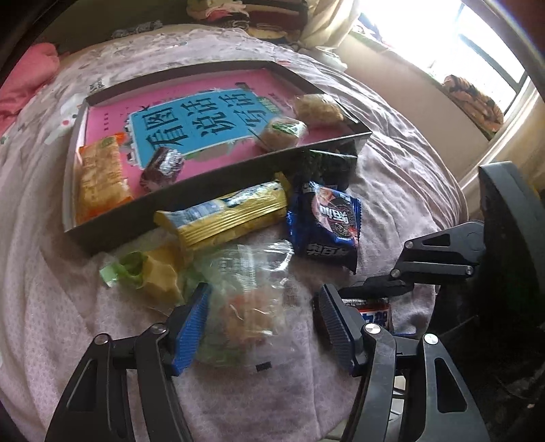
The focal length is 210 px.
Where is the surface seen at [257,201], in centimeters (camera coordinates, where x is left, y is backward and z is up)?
(0.7, -13.3, 2.0)

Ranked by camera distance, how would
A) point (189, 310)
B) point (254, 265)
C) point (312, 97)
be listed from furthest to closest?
point (312, 97) → point (254, 265) → point (189, 310)

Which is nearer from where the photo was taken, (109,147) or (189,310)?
(189,310)

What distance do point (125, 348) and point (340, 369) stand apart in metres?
0.131

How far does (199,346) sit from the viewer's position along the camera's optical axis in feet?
0.320

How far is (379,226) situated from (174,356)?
0.194 metres

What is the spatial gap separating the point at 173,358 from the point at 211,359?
4.4cm

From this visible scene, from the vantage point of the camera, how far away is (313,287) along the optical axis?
141 mm

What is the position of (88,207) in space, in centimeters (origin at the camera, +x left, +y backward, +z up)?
(11.9, -10.1, 1.7)

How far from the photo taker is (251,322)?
0.322 ft

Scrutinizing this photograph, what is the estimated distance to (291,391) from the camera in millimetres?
104

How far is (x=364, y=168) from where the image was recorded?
22.0 cm

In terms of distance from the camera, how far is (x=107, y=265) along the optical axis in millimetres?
100

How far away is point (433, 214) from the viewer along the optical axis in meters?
0.231

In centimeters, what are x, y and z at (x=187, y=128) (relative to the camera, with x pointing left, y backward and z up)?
(8.3, -18.4, 10.7)

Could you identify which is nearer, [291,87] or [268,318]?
[268,318]

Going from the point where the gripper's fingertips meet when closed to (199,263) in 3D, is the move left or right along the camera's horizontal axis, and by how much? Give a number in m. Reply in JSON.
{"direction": "left", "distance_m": 0.037}

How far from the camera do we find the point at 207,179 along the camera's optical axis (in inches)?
4.92

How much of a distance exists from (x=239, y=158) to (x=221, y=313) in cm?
13.0

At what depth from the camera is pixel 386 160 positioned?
0.254m

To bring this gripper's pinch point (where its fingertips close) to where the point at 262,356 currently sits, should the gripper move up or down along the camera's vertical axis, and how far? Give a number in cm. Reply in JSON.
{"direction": "down", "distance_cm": 3.9}

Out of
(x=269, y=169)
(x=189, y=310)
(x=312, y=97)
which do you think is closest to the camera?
(x=189, y=310)

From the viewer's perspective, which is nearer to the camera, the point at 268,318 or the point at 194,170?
the point at 268,318

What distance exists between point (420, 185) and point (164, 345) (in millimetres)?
362

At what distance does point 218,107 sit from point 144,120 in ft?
0.290

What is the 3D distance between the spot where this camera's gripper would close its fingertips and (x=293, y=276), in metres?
0.020

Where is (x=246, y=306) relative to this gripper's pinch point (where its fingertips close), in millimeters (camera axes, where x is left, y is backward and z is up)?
(11, 31, -2)
